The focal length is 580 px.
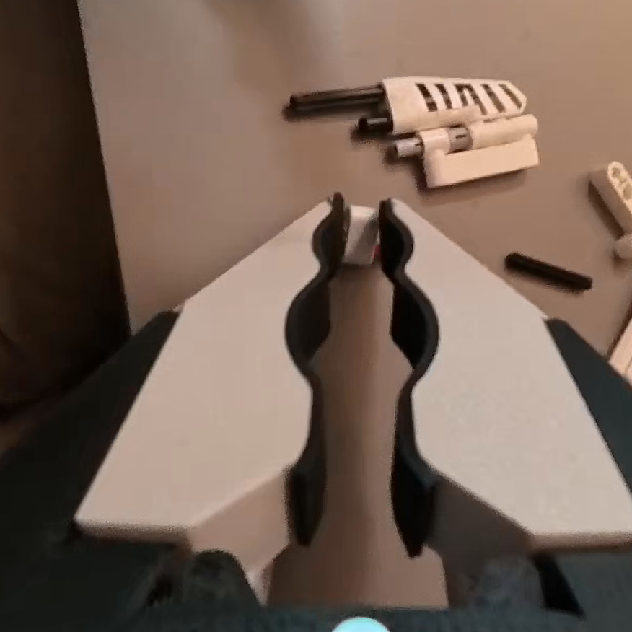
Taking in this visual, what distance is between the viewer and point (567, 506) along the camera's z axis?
0.07 meters

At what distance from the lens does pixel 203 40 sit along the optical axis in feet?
0.47

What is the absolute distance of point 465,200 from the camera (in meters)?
0.17

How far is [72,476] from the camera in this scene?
0.244ft

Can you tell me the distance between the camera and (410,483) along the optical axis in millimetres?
76

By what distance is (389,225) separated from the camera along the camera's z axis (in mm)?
121

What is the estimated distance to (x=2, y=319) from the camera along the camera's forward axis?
0.678 feet

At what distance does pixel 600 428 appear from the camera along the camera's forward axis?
0.244 feet

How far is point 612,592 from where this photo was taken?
0.06m
